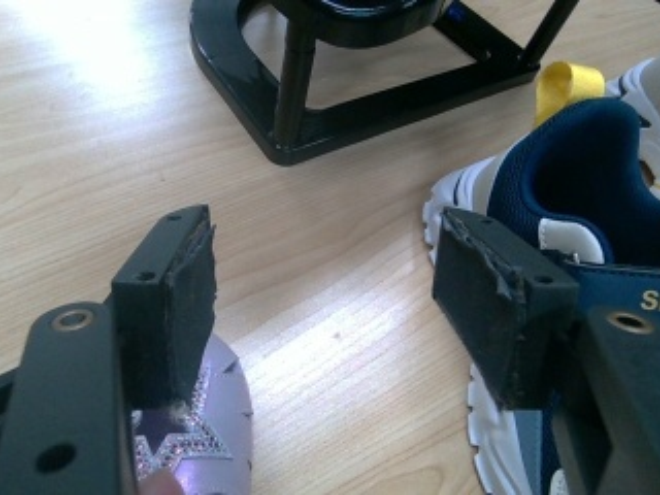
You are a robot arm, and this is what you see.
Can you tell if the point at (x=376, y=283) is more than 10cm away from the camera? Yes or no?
Yes
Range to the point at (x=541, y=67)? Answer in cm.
Around 41.9cm
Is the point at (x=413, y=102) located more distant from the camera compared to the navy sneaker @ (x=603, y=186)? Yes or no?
Yes
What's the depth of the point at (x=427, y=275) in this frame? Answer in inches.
Around 10.3in
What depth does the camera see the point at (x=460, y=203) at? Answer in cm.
Around 25.2cm
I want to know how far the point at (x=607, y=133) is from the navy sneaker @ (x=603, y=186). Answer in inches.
Around 1.1in
